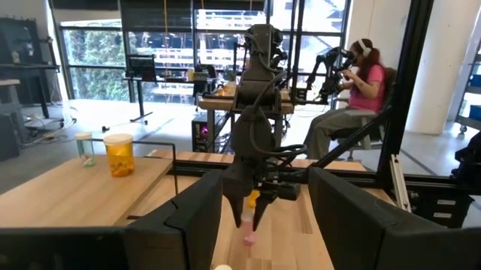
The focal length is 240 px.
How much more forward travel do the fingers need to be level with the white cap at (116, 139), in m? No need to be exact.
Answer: Approx. 0.28m.
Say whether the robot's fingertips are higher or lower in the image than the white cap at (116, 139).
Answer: The robot's fingertips are lower in the image.
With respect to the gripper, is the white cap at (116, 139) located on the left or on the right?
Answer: Should be left.
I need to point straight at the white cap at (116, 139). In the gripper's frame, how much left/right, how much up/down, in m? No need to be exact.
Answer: You'd move 0.22m left and 0.08m down.
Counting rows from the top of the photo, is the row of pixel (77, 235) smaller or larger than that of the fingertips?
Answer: The row number is larger for pixel (77, 235).
